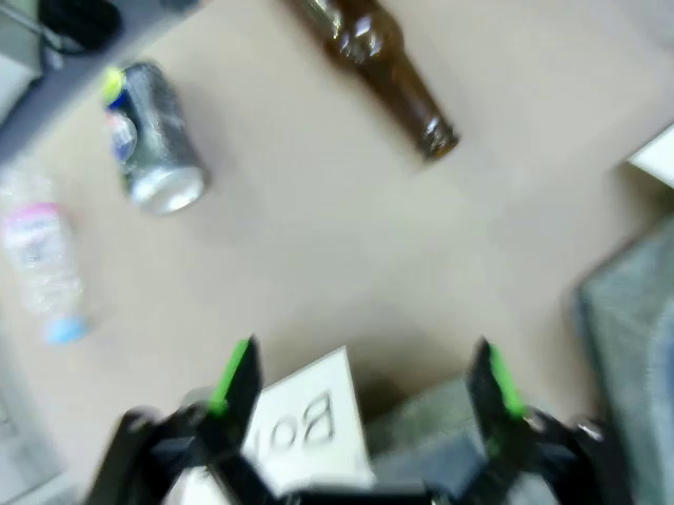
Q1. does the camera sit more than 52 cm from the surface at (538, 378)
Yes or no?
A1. No.

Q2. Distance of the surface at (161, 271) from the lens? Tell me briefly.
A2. Approximately 26.1 cm.

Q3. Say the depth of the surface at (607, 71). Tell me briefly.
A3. Looks like 23.0 cm.

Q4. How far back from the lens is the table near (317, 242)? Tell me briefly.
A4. Close to 24.9 cm.

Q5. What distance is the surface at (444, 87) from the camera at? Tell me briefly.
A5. 24.2 cm, roughly.

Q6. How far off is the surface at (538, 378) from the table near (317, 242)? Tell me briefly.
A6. My estimate is 17.9 cm.

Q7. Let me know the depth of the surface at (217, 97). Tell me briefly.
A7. Depth: 25.9 cm.

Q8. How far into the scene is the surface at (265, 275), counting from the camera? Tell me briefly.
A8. The camera is 25.2 cm from the surface at (265, 275).

